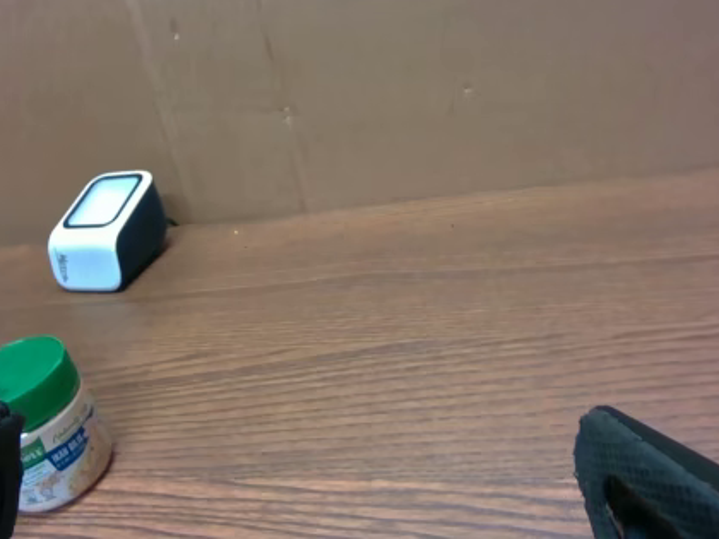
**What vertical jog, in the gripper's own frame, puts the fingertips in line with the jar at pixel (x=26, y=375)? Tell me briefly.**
Shift 5.3 inches down.

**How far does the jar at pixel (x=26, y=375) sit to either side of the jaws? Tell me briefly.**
Around 6.4 inches to the left.

